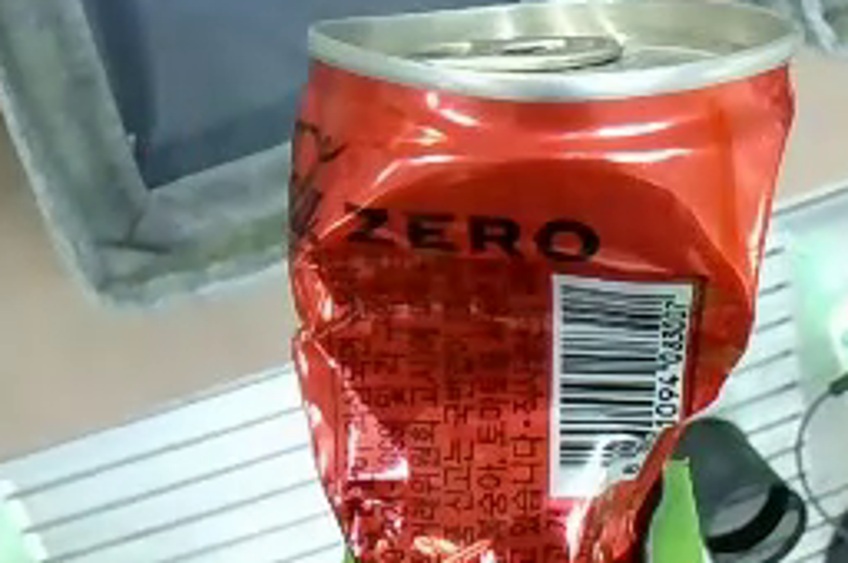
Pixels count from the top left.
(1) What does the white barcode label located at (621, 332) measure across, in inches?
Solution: 0.5
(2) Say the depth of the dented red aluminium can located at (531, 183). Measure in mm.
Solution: 109
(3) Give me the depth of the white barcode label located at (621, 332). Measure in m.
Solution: 0.113
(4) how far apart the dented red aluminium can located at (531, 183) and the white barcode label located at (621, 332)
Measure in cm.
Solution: 1.7
